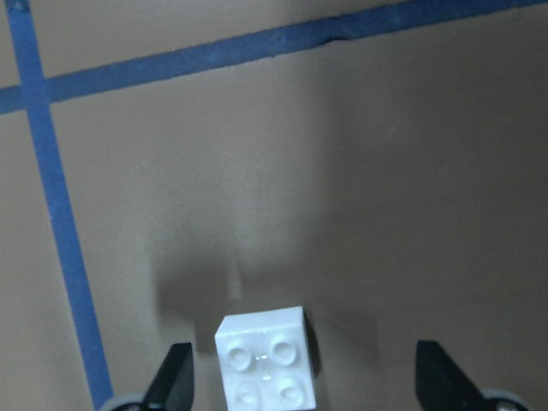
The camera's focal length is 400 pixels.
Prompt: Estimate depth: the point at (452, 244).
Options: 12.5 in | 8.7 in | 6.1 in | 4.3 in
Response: 6.1 in

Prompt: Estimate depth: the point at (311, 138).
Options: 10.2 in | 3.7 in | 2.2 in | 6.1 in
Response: 6.1 in

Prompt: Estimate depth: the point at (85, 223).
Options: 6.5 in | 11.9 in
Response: 6.5 in

